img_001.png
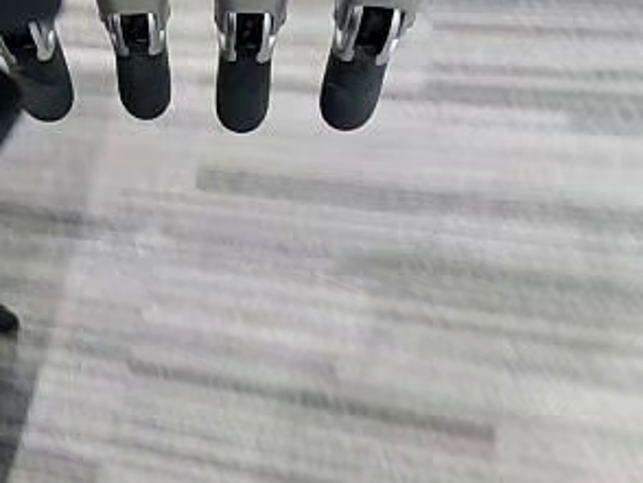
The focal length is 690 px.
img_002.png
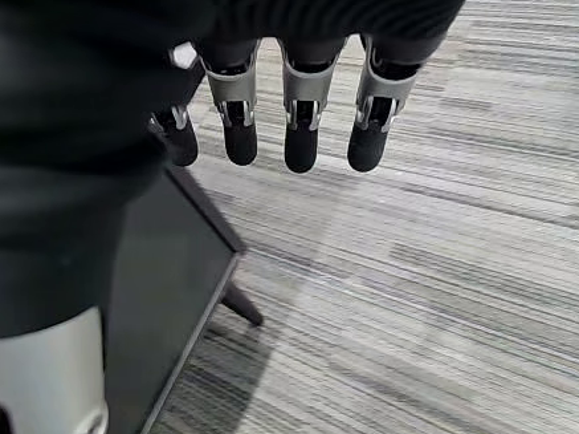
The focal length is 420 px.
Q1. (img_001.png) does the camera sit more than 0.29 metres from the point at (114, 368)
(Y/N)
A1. Y

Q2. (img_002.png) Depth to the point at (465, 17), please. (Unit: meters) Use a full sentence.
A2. The camera sees the point at (465, 17) at a depth of 0.930 metres.

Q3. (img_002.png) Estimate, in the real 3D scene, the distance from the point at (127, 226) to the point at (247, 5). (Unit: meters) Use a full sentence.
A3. In the real scene, the point at (127, 226) and the point at (247, 5) are separated by 0.264 metres, point to point.

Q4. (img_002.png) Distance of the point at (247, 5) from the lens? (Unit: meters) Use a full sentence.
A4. The range from the camera to the point at (247, 5) is 0.080 metres.

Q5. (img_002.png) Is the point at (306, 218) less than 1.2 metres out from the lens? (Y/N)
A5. Y

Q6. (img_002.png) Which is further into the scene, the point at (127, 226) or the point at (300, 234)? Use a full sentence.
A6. Of the point at (127, 226) and the point at (300, 234), the more remote from the camera is the point at (300, 234).

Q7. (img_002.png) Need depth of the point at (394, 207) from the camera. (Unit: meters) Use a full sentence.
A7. The point at (394, 207) appears at a camera distance of 0.734 metres.

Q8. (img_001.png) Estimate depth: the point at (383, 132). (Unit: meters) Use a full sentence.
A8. In camera coordinates, the point at (383, 132) has a depth of 0.731 metres.

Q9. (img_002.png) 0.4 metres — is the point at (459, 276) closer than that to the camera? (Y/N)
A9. N

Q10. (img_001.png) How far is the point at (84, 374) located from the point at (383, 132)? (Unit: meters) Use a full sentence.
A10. Measured point to point, the point at (84, 374) and the point at (383, 132) are 0.386 metres apart.

